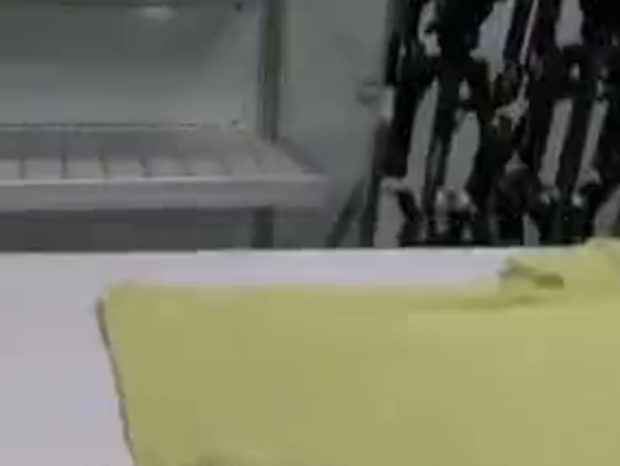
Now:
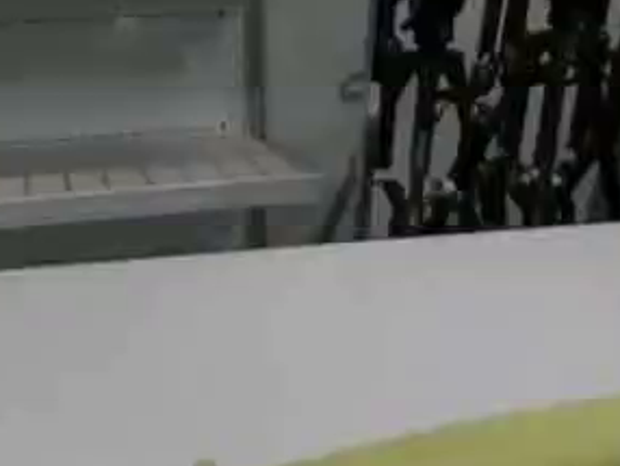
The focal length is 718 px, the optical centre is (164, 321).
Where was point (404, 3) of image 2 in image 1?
[431, 4]
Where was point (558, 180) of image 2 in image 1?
[579, 202]
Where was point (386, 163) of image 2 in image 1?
[400, 171]
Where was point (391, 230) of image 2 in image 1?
[401, 241]
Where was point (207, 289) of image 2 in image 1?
[179, 290]
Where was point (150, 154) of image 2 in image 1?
[156, 147]
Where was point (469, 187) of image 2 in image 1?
[484, 202]
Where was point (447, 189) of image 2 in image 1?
[461, 202]
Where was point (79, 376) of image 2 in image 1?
[20, 376]
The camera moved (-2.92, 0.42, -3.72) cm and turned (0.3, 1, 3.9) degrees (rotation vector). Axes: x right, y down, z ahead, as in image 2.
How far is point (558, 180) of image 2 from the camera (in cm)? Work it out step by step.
Match in image 1: (579, 202)
Lens distortion: small
Without the rotation = (579, 202) rotated by (-0.3, -1, -3.9) degrees = (553, 180)
Parallax in x = 553 - 558 = -5 px, too small to triangulate
Depth by eye ≈ 133.4 cm
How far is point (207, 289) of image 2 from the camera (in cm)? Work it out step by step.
Match in image 1: (179, 290)
Lens distortion: small
Without the rotation = (179, 290) rotated by (-0.3, -1, -3.9) degrees = (164, 293)
Parallax in x = 164 - 207 = -43 px
Pixels from centre = 164 - 164 = 0 px
Depth = (focal length * move right - pixels from centre * move ahead) / parallax = (718 * (-2.92) - 0 * (-3.72)) / (-43) = (-2096.56 - 0) / (-43) = -2096.56 / (-43) = 48.8 cm
